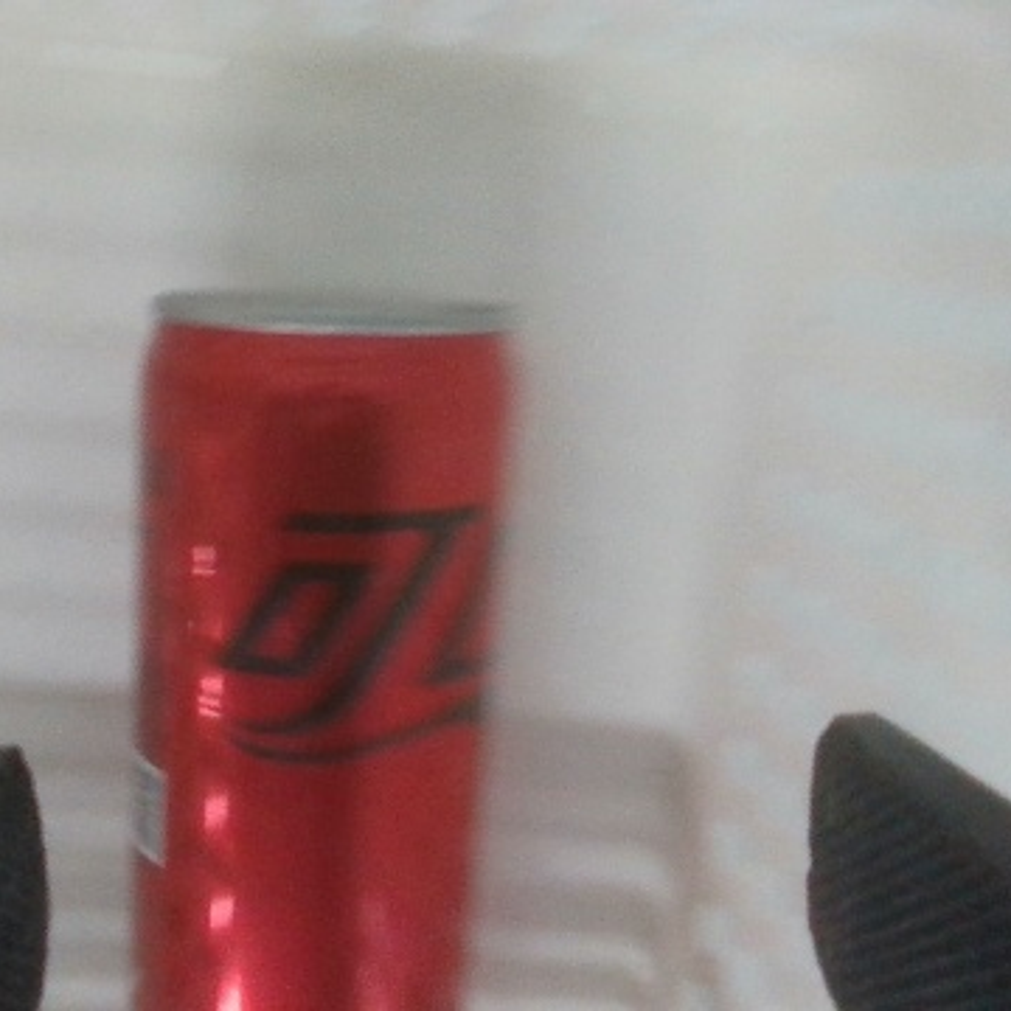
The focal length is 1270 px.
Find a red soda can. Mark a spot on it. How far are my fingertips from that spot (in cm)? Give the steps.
Where the fingertips would meet: pixel (440, 834), depth ≈ 11.9 cm
Red soda can: pixel (318, 675), depth ≈ 17.8 cm
Forward = object depth − fingertip depth = 17.8 − 11.9 = 5.9 cm
Right of the fingertips ≈ -1.5 cm
Down from the fingertips ≈ -0.7 cm
Straight-line distance = √(forward² + right² + down²) = √(5.9² + (-1.5)² + (-0.7)²) = 6.1 cm
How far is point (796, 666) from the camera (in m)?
0.24
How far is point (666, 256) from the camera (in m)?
0.22
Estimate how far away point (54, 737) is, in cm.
23.4
